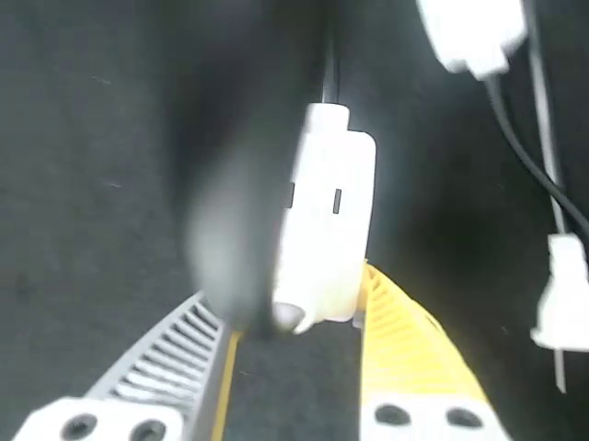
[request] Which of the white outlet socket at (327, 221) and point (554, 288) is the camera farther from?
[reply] point (554, 288)
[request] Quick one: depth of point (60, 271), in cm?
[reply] 20.7
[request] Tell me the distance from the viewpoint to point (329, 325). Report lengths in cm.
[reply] 17.7
